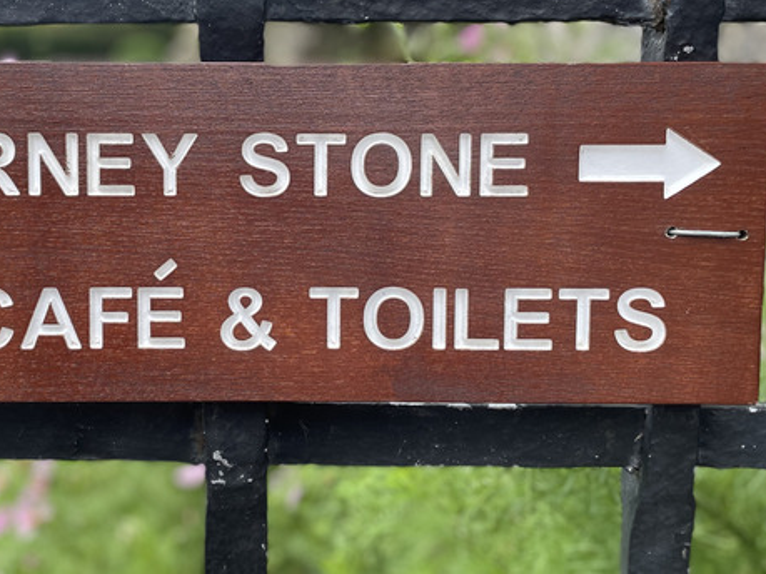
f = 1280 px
Along whichever side is longest, how long is the metal fastener on sign seen at column 706, row 234 (m)? Number only.
0.036
depth of the metal fastener on sign seen at column 706, row 234
Give it in m. Number only.
0.550
